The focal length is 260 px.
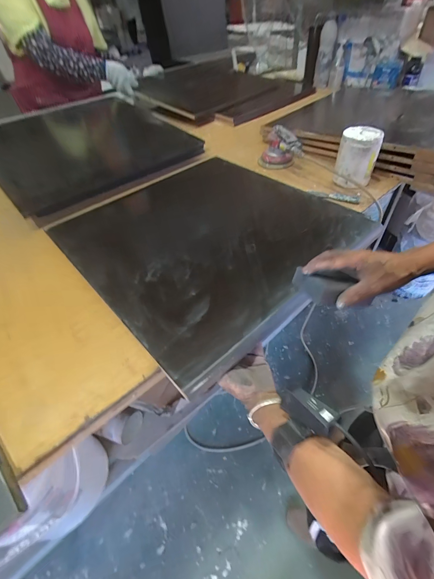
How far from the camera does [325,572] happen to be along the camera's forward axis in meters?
0.706

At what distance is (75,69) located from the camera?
1.131m

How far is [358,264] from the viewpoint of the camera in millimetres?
347

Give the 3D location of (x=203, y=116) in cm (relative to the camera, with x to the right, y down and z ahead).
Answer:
(-4.8, -70.1, 115.3)

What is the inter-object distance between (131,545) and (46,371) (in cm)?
82.0

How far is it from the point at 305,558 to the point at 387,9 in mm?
2159

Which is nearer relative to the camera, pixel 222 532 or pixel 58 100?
pixel 222 532

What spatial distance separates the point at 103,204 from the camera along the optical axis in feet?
2.528

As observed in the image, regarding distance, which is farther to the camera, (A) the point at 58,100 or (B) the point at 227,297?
(A) the point at 58,100

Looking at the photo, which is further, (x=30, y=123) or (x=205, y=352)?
(x=30, y=123)

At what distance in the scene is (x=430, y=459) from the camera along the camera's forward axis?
12.9 cm

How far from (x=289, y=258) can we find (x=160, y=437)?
2.243 ft

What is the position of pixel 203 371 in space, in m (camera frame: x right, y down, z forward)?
(-0.018, 0.123, 0.382)

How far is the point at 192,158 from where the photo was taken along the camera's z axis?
3.038ft

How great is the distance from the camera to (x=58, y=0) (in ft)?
3.651

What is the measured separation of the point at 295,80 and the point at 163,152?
117.4cm

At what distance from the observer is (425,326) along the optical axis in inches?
8.53

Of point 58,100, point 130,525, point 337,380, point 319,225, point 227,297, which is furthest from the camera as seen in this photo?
point 58,100

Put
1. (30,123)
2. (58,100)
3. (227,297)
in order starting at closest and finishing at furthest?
(227,297) → (30,123) → (58,100)

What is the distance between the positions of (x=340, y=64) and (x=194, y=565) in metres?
2.169

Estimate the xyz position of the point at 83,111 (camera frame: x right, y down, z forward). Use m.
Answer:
(-0.513, -0.687, 1.135)

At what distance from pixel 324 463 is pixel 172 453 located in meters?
0.899

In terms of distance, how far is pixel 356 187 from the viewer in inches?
28.39
